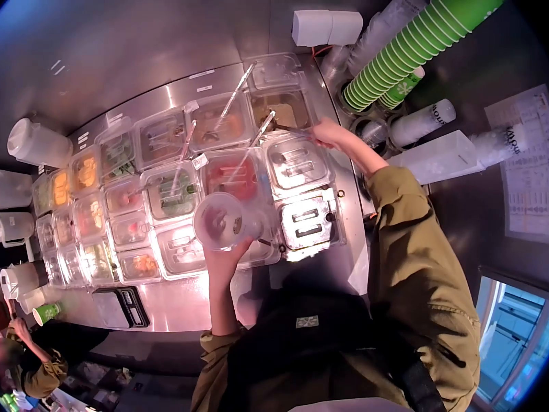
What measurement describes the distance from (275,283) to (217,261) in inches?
10.97

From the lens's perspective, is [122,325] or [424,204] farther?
[122,325]

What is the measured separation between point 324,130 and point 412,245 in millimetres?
265

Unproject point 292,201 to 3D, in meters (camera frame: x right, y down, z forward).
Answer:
(0.048, -0.013, 0.556)

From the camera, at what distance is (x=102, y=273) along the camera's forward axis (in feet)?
1.658

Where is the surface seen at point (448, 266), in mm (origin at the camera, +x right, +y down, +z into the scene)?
(227, 76, 196)

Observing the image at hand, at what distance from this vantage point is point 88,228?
512 millimetres

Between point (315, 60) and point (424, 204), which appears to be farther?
point (315, 60)

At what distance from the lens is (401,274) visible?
256 mm

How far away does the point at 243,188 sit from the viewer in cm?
55.1

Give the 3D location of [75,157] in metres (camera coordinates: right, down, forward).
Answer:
(-0.711, -0.179, 0.494)

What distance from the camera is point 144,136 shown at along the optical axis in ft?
1.711

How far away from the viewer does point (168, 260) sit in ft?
1.805

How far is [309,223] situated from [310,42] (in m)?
0.509

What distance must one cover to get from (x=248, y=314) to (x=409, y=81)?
33.02 inches

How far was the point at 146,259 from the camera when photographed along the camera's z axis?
58.9 cm

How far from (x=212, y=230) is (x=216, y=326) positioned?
0.184 meters

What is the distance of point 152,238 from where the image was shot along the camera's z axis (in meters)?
0.524

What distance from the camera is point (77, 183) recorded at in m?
0.506

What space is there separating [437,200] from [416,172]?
12.49 inches
